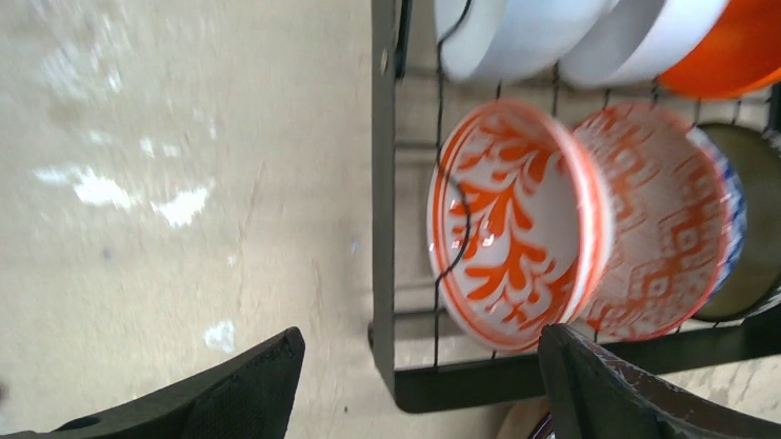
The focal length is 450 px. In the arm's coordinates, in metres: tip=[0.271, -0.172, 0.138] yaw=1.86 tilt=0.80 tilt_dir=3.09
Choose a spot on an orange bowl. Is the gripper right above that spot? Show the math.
Orange bowl: pixel (769, 34)
Going straight down, the gripper lands at: (372, 285)
Offset right in the image ≈ 0.213 m
Offset up in the image ≈ 0.142 m
Image right, in the arm's axes = (cos(yaw), sin(yaw)) = (cos(1.86), sin(1.86)) = (-0.285, 0.958)
Image up, in the arm's axes = (-sin(yaw), cos(yaw)) = (-0.958, -0.285)
Move = offset right * image right + offset up * image up = 0.213 * (-0.285, 0.958) + 0.142 * (-0.958, -0.285) = (-0.197, 0.164) m
Target = tip + move = (0.271, -0.172) + (-0.197, 0.164) = (0.074, -0.008) m
Distance to move = sqrt((-0.197)^2 + 0.164^2) = 0.256 m
Lined up (within 0.02 m)? 0.256 >= 0.02, so no
